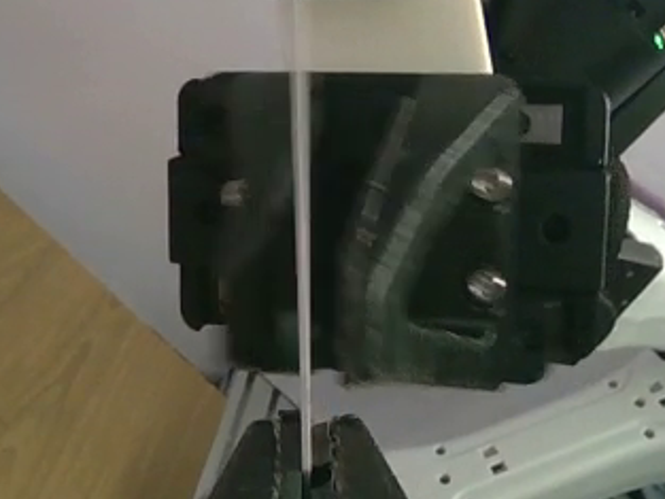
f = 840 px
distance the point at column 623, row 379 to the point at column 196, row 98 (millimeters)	357
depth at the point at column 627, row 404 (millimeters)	469
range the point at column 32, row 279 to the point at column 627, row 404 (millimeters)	423
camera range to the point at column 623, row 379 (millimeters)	479
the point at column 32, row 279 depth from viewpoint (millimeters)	626
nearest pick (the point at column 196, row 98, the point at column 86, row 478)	point at column 196, row 98
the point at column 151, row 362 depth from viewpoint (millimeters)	678
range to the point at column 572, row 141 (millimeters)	191
